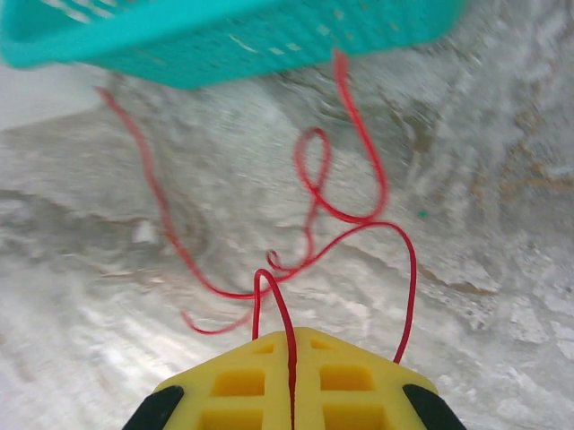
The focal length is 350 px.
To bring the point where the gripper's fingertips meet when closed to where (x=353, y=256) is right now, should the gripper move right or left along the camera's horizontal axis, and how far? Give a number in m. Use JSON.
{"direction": "right", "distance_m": 0.035}

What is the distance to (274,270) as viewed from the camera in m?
0.211

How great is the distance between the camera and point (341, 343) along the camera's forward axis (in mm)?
82

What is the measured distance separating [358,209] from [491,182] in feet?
0.220

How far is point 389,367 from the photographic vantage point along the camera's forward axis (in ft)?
0.228

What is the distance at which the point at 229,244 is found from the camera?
8.94 inches

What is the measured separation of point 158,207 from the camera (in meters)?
0.258

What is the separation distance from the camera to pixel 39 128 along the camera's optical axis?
1.116 feet

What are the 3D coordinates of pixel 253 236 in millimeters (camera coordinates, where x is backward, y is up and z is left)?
(-221, -14, 22)

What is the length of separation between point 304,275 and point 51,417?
0.779ft

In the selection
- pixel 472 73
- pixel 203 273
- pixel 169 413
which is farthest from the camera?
pixel 203 273

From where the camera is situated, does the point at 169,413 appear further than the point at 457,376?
No

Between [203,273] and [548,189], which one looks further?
[203,273]

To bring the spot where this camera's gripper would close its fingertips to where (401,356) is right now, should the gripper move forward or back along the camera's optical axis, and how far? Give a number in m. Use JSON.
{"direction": "forward", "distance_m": 0.081}

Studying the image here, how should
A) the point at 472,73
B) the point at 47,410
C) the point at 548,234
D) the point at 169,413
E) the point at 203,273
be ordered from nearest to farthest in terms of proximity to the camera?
the point at 169,413 → the point at 548,234 → the point at 472,73 → the point at 203,273 → the point at 47,410

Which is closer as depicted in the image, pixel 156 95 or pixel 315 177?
pixel 315 177

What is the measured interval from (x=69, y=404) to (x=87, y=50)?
0.840 feet

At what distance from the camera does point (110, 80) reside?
299mm

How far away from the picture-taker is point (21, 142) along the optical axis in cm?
34.9

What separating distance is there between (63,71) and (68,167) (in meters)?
0.093

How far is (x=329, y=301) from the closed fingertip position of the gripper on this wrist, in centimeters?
10.4

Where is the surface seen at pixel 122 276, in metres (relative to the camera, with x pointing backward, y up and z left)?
(-0.262, -0.046, 0.125)

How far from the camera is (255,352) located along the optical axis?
0.256 ft

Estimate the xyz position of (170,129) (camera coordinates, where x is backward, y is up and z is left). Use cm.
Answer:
(-26.5, 6.5, 8.9)

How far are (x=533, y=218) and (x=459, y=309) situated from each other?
2.13 inches

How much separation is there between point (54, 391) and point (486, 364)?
305 mm

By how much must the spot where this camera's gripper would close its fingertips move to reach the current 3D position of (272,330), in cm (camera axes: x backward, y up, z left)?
(-11.2, -3.2, 1.0)
